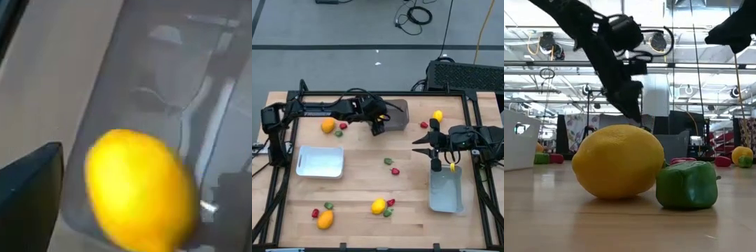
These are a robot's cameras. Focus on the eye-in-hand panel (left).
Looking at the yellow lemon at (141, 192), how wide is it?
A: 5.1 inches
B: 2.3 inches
B
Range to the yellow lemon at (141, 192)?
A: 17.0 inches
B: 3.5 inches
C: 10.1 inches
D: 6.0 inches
D
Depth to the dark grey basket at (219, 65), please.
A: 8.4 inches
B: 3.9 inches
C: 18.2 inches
A
